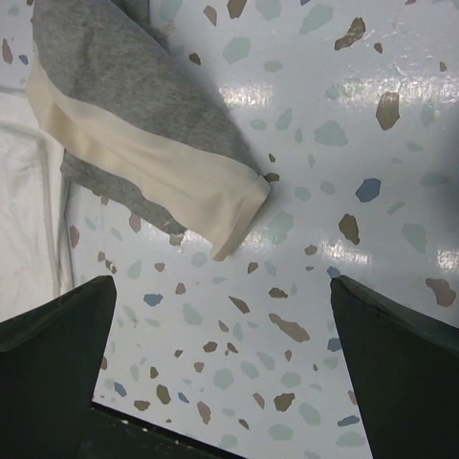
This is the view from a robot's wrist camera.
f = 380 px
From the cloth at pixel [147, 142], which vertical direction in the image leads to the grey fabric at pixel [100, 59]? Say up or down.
Up.
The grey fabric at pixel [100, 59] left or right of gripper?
Left.
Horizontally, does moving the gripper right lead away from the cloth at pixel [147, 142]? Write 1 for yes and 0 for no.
1
